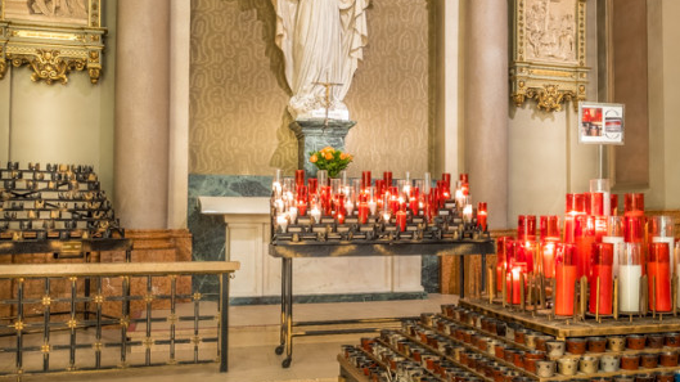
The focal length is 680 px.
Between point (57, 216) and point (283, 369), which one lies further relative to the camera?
point (57, 216)

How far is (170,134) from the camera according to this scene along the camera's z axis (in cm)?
713

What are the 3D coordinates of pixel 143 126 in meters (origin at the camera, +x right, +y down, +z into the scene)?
(-1.80, -0.60, 6.69)

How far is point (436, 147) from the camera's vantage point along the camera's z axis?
7.92 metres

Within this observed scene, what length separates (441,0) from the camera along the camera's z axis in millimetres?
7812

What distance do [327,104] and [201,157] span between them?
1.48 metres

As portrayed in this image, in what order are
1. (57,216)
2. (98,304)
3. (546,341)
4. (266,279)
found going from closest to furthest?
(546,341) → (98,304) → (57,216) → (266,279)

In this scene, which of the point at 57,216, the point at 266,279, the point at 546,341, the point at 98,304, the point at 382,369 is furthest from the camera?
the point at 266,279

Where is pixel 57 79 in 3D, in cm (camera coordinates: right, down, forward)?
(-264, -106, 690)

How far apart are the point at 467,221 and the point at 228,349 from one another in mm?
1905

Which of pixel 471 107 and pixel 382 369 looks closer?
pixel 382 369

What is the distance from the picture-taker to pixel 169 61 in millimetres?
7003

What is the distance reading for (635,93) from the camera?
7.19 meters

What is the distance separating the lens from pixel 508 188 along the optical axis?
24.5ft

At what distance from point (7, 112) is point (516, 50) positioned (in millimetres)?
5187

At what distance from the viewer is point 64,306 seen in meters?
6.53

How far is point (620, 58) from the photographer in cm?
751

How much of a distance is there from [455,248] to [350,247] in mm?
762

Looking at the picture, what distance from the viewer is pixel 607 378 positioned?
6.83ft

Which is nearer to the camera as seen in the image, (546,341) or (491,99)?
(546,341)

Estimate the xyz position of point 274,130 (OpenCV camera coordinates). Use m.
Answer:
(-0.69, -0.66, 7.62)

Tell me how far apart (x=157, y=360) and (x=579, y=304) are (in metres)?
3.40

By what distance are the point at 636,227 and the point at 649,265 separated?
17 centimetres
